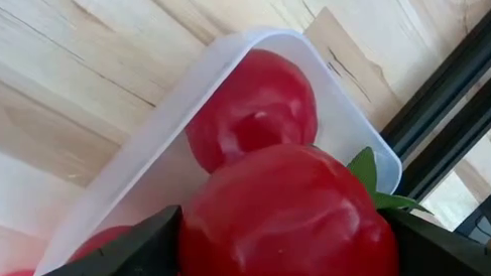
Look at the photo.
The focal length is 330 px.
The camera's distance to the tomato @ (288, 246) comes out to 78 mm.
